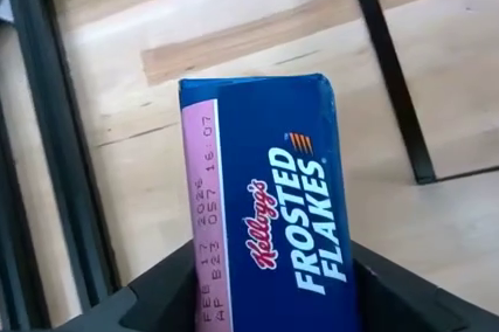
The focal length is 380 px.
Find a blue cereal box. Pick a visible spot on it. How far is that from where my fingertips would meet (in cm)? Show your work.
Where the fingertips would meet: at (275, 257), depth ≈ 11.0 cm
Blue cereal box: at (278, 323), depth ≈ 7.9 cm
Forward = object depth - fingertip depth = 7.9 - 11.0 = -3.1 cm
Right of the fingertips ≈ -0.2 cm
Down from the fingertips ≈ 0.9 cm
Total distance = √(forward² + right² + down²) = √((-3.1)² + (-0.2)² + 0.9²) = 3.2 cm
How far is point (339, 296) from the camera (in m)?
0.081
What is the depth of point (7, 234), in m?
0.239
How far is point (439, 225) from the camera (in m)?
0.219
